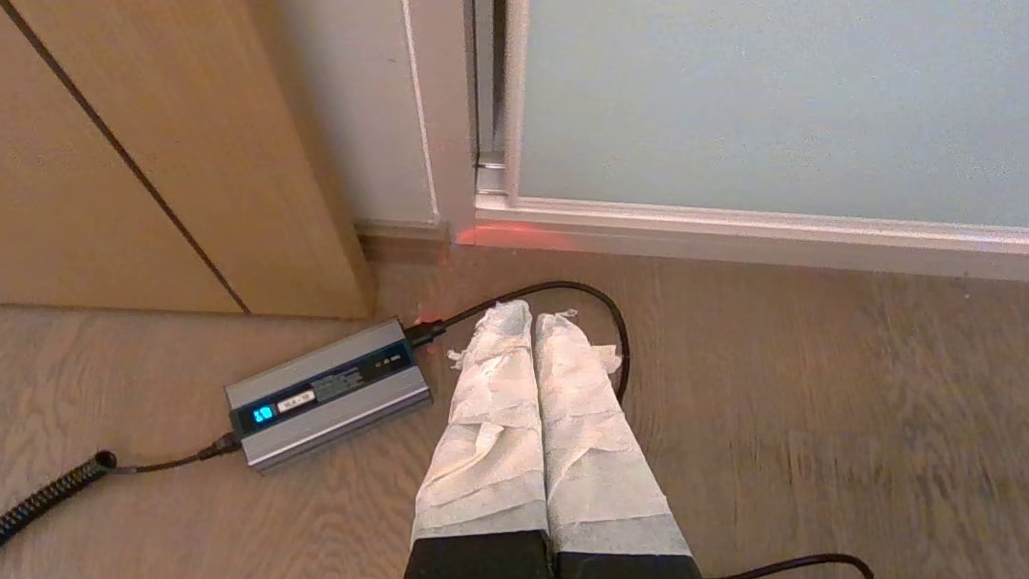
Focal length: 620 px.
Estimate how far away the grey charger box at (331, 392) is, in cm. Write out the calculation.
Actual size ≈ 22.6 cm
Edges: (236, 432), (415, 358)
Size in the image = √((415 − 236)² + (432 − 358)²) = 194 px
Depth = focal length × actual size / size in the image = 620 × 22.6 / 194 = 72.2 cm
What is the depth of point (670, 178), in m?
0.76
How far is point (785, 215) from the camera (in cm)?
79.0
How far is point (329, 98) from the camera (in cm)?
64.0
